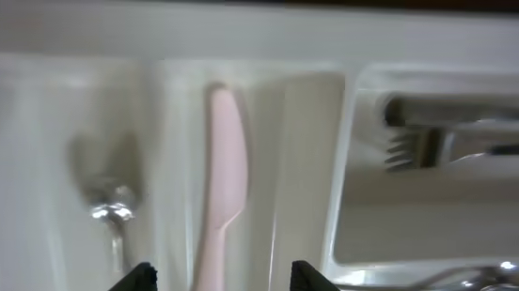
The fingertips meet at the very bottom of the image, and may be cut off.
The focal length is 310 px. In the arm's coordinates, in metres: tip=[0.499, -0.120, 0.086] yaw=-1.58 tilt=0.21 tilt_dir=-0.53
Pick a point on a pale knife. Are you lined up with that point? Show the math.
Pale knife: at (220, 188)
Where the gripper would land: (208, 187)
Offset right in the picture ≈ 0.007 m
Offset up in the picture ≈ -0.001 m
Picture right, in the arm's axes = (cos(yaw), sin(yaw)) = (cos(-1.58), sin(-1.58)) = (-0.009, -1.000)
Picture up, in the arm's axes = (-sin(yaw), cos(yaw)) = (1.000, -0.009)
Move = offset right × picture right + offset up × picture up = 0.007 × (-0.009, -1.000) + (-0.001) × (1.000, -0.009) = (-0.001, -0.007) m
Target = tip + move = (0.499, -0.120) + (-0.001, -0.007) = (0.498, -0.127) m
Distance to move = √((-0.001)² + (-0.007)²) = 0.007 m
Lined up (within 0.02 m)? 0.007 < 0.02, so yes
